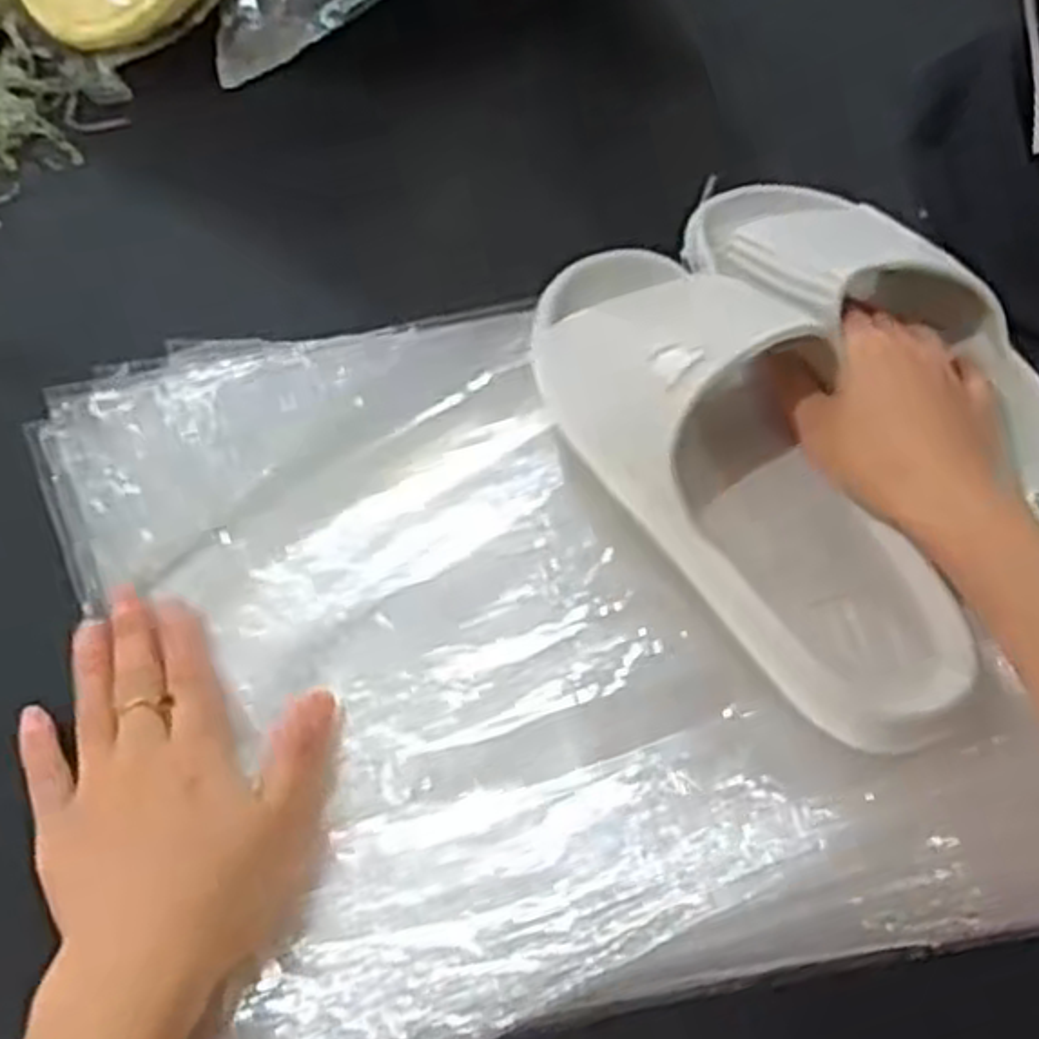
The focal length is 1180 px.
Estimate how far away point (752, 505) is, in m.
0.46
